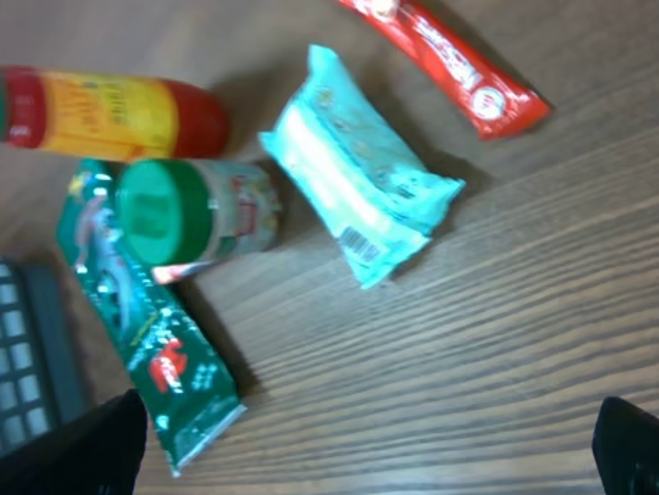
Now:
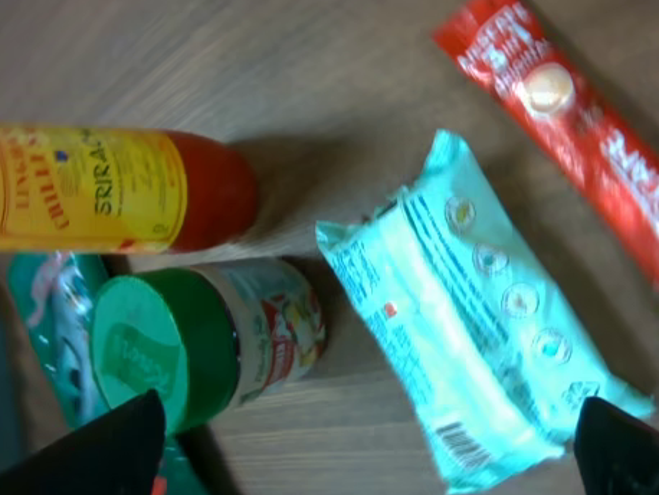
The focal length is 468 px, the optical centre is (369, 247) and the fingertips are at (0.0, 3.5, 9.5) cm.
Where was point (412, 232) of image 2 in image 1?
[301, 112]
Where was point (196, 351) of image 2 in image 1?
[186, 204]
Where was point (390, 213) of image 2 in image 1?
[291, 103]
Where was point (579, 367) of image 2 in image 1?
[404, 171]
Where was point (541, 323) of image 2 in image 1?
[378, 149]
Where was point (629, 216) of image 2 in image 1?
[438, 69]
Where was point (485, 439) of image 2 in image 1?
[368, 234]
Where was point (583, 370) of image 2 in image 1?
[407, 172]
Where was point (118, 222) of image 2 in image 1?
[129, 131]
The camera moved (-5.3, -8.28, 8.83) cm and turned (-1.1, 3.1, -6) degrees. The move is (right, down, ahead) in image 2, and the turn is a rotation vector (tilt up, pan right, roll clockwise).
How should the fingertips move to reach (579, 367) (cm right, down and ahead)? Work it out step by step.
Match in image 1: (404, 171)
Lens distortion: small
With the camera's turn undone = (404, 171) rotated by (1.1, -3.1, 6) degrees = (387, 165)
Disparity in y = 165 - 367 = -202 px
Pixels from centre = 165 - 247 = -82 px
Depth = (focal length × move down - pixels from centre × move ahead) / disparity = (468 × (-8.28) - (-82) × 8.83) / (-202) = (-3875.04 - (-724.06)) / (-202) = -3150.98 / (-202) = 15.6 cm
Right of the camera = (x - centre x) × depth / focal length = (579 - 369) × 15.6 / 468 = 7.0 cm
Down from the camera = (y - centre y) × depth / focal length = (367 - 247) × 15.6 / 468 = 4.0 cm
Offset = (right, down, depth) - fingertips = (7.0, 4.0, 15.6) - (0.0, 3.5, 9.5) = (7.0, 0.5, 6.1) cm
Between the fingers? no
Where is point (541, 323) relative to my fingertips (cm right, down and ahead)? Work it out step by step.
Match in image 1: (378, 149)
Lens distortion: small
With the camera's turn undone = (378, 149) rotated by (1.1, -3.1, 6) degrees = (363, 140)
Disparity in y = 140 - 323 = -183 px
Pixels from centre = 140 - 247 = -107 px
Depth = (focal length × move down - pixels from centre × move ahead) / disparity = (468 × (-8.28) - (-107) × 8.83) / (-183) = (-3875.04 - (-944.81)) / (-183) = -2930.23 / (-183) = 16.0 cm
Right of the camera = (x - centre x) × depth / focal length = (541 - 369) × 16.0 / 468 = 5.9 cm
Down from the camera = (y - centre y) × depth / focal length = (323 - 247) × 16.0 / 468 = 2.6 cm
Offset = (right, down, depth) - fingertips = (5.9, 2.6, 16.0) - (0.0, 3.5, 9.5) = (5.9, -0.9, 6.5) cm
Between the fingers? no
